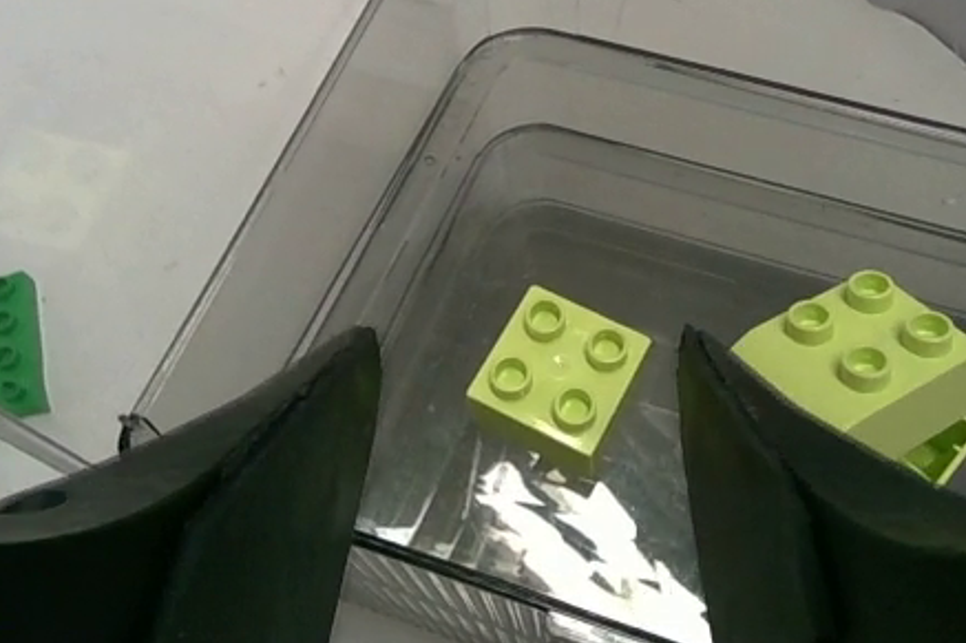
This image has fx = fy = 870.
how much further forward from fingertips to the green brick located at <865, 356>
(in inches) Approximately 0.5 inches.
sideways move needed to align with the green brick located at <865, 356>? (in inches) Right: 2.6 inches.
